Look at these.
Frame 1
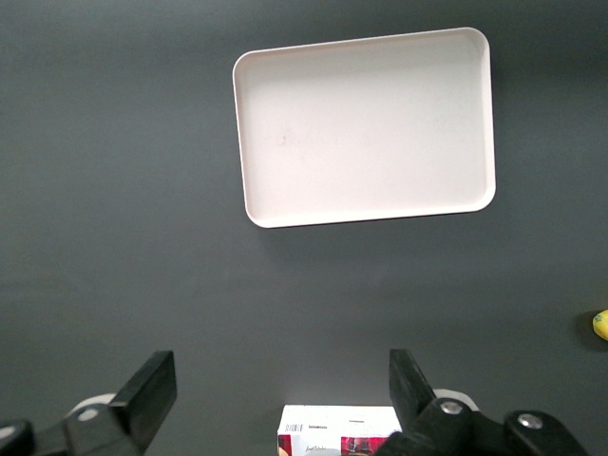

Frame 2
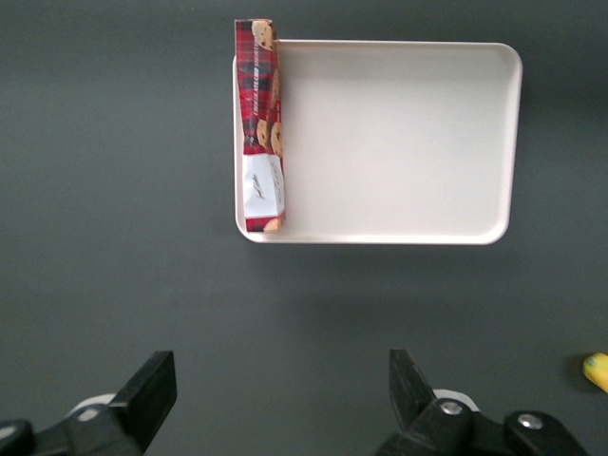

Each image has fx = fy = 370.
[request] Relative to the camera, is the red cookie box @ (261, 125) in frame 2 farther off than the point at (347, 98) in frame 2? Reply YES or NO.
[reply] NO
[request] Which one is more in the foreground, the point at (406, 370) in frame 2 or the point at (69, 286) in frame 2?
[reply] That's the point at (406, 370) in frame 2.
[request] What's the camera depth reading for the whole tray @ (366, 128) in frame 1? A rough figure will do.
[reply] That's 22 in.
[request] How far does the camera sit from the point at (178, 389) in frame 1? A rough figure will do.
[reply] Approximately 24 in.
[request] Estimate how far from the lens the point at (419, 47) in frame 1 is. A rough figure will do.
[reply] Estimated at 21 in.
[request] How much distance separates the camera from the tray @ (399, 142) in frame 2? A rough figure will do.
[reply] Close to 19 in.
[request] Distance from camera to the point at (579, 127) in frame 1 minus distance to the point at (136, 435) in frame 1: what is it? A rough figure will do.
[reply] Around 17 in deeper.
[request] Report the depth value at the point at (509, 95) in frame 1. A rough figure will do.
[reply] The depth is 21 in.
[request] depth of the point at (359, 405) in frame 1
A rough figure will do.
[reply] Its depth is about 24 in.
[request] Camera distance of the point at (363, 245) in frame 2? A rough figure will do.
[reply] Close to 20 in.
